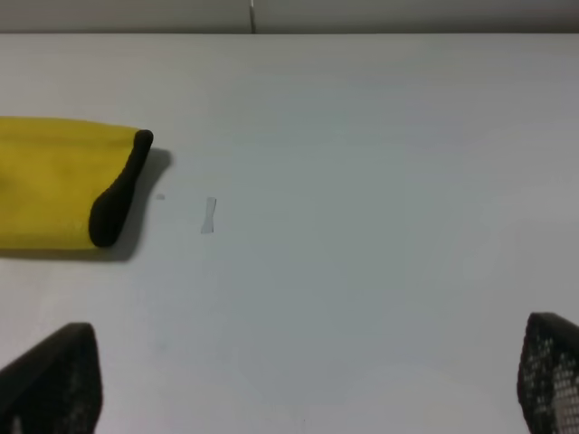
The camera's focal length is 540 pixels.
Question: What depth does the camera see the spot at (x=106, y=38) at?
Answer: 65.9 cm

Question: Checking: how far is the spot at (x=18, y=137) from the spot at (x=80, y=89)?
Answer: 10.2 cm

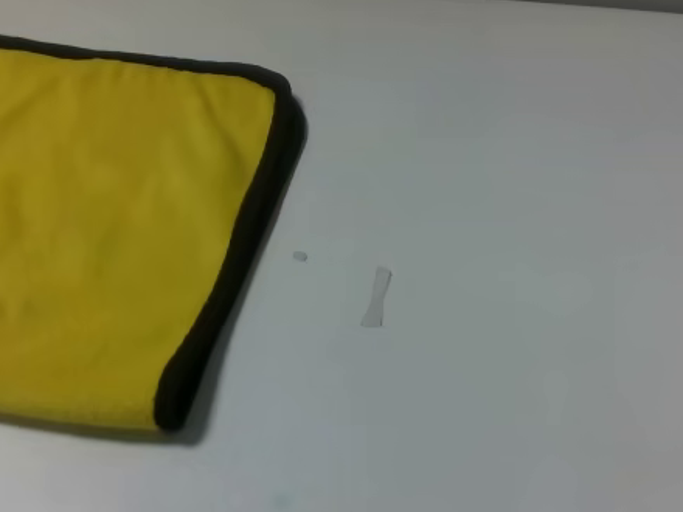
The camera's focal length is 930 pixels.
Question: What depth does the camera see the spot at (x=332, y=168) at?
Answer: 55.3 cm

Question: Checking: how far is the spot at (x=548, y=110) from the spot at (x=332, y=168)?
Answer: 13.8 cm

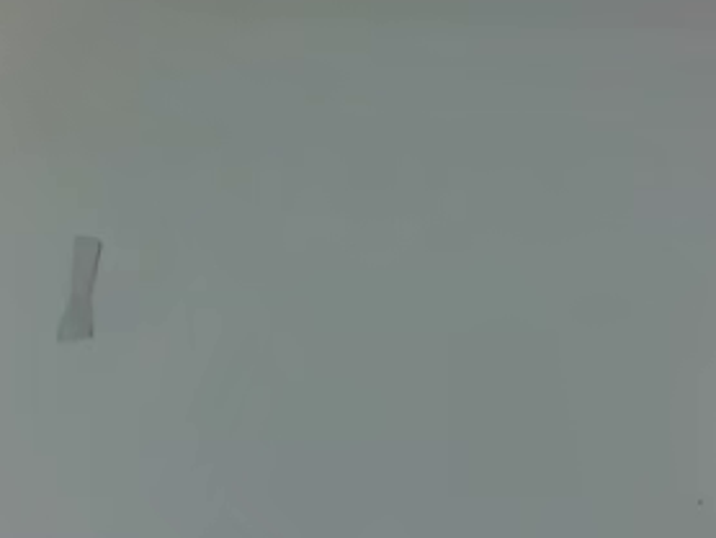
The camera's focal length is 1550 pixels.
Question: What depth does the camera see the spot at (x=606, y=199) at?
Answer: 49.5 cm

Question: Checking: how far is the spot at (x=683, y=289) from the spot at (x=606, y=199)?
Answer: 4.2 cm

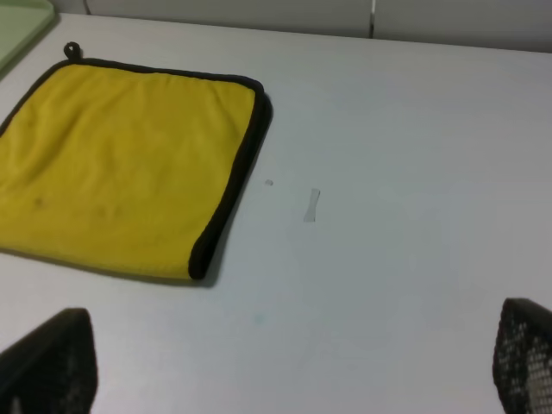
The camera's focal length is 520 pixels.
Question: What depth does the camera see the spot at (x=541, y=182) at?
Answer: 48.0 cm

Question: Checking: how far is the spot at (x=117, y=82) from the spot at (x=49, y=43)?
Answer: 17.2 cm

